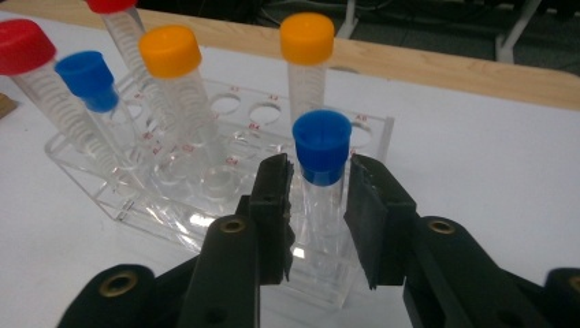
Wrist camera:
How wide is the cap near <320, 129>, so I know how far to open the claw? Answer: 1.2 cm.
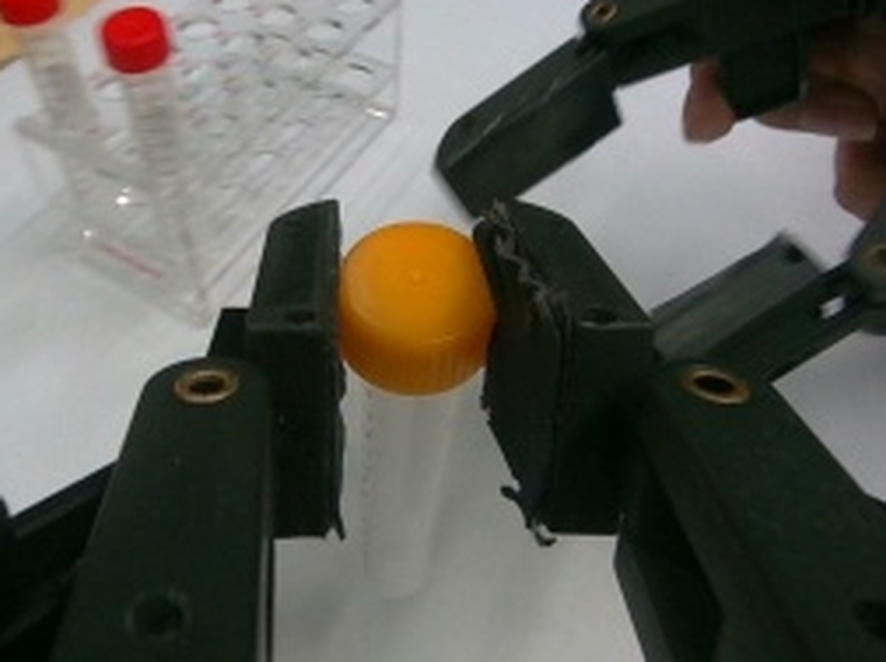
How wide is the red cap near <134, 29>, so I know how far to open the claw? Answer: 1.8 cm.
